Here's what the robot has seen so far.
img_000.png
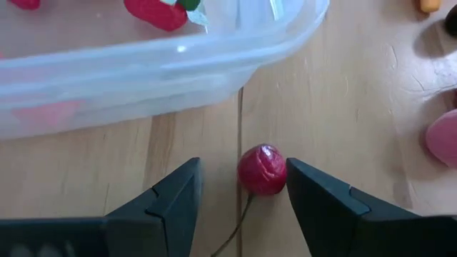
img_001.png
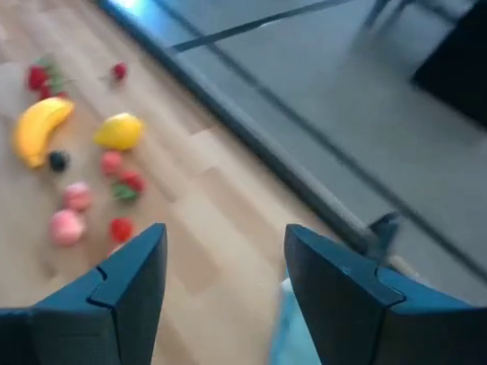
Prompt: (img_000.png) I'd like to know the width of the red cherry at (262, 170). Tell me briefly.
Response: The red cherry at (262, 170): about 2.1 cm.

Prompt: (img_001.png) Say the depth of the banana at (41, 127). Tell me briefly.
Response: Maybe 37.8 cm.

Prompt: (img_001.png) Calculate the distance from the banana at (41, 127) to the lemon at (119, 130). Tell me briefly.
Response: They're about 8.8 cm apart.

